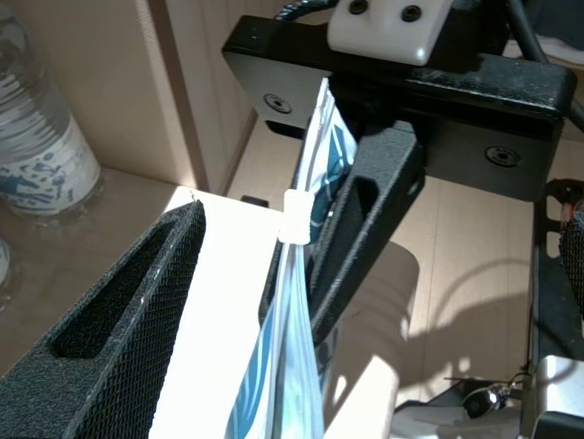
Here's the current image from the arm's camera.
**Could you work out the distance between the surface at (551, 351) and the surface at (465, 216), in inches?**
37.5 in

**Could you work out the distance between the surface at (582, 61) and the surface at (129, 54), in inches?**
49.2 in

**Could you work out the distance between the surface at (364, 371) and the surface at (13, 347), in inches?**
9.2 in

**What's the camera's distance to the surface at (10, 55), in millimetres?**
288 mm

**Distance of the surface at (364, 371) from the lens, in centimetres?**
32.5 cm

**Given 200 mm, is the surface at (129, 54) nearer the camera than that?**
No

